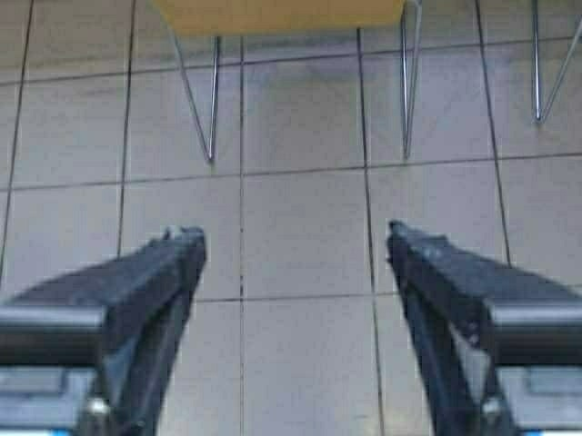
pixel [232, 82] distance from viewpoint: 137 cm.
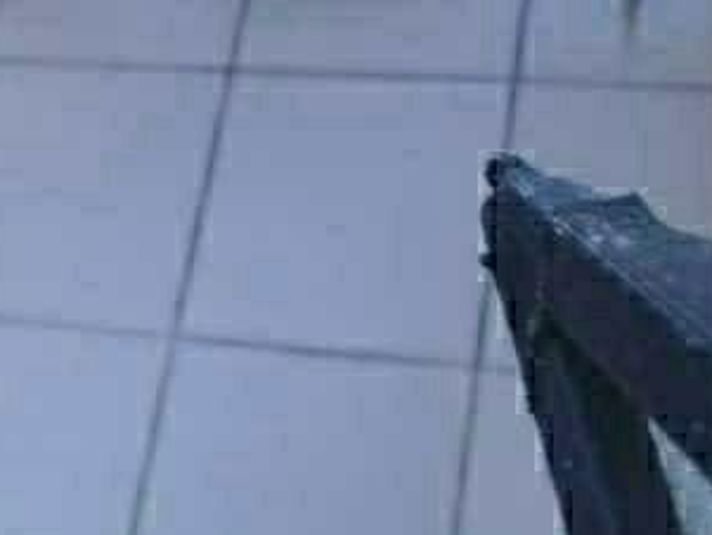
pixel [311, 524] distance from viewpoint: 131 cm.
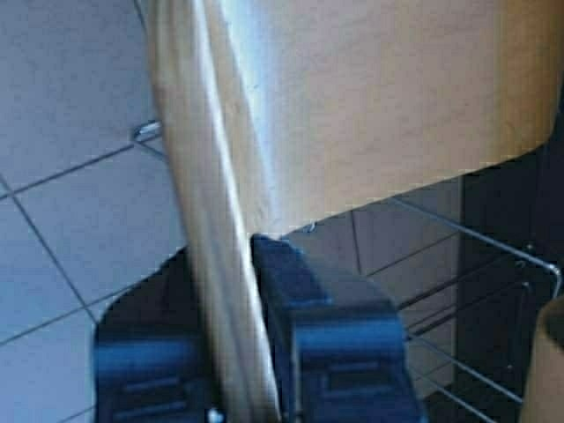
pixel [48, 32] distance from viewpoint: 66 cm.
